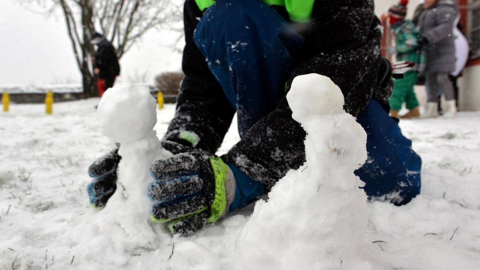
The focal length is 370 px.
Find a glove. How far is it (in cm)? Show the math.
Location: (197, 191)
Endpoints: (148, 195), (262, 184)
Span in pixels = √((262 − 148)² + (195 − 184)²) = 115 px
Actual span ≈ 18.1 cm
Distance = focal length × actual span ÷ span in pixels = 370 × 18.1 ÷ 115 = 58.2 cm
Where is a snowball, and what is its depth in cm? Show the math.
Location: (127, 113)
Endpoints: (103, 134), (149, 92)
Span in pixels = √((149 − 103)² + (134 − 92)²) = 62 px
Actual span ≈ 9.7 cm
Distance = focal length × actual span ÷ span in pixels = 370 × 9.7 ÷ 62 = 57.9 cm
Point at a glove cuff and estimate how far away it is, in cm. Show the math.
Location: (230, 189)
Endpoints: (224, 215), (229, 166)
Span in pixels = √((229 − 224)² + (215 − 166)²) = 49 px
Actual span ≈ 8.3 cm
Distance = focal length × actual span ÷ span in pixels = 370 × 8.3 ÷ 49 = 62.7 cm
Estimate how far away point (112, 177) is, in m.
0.679
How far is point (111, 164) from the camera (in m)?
0.669
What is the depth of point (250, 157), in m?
0.628
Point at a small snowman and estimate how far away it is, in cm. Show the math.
Location: (135, 154)
Endpoints: (127, 83), (139, 245)
Span in pixels = √((139 − 127)² + (245 − 83)²) = 162 px
Actual span ≈ 25.7 cm
Distance = focal length × actual span ÷ span in pixels = 370 × 25.7 ÷ 162 = 58.7 cm
